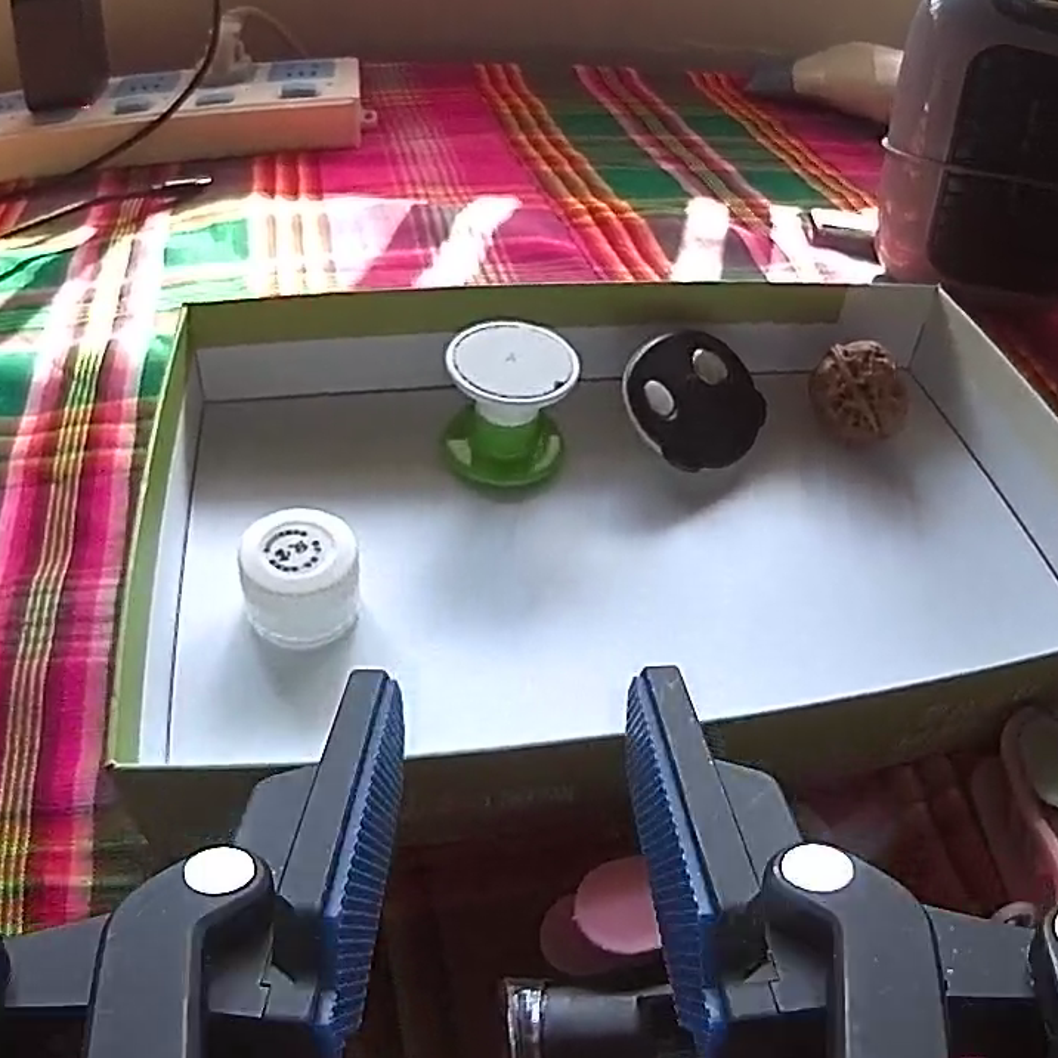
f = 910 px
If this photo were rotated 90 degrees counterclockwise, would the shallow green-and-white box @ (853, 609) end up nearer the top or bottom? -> top
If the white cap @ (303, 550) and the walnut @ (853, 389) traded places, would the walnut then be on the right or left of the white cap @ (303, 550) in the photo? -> left
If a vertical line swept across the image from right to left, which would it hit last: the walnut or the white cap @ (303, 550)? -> the white cap
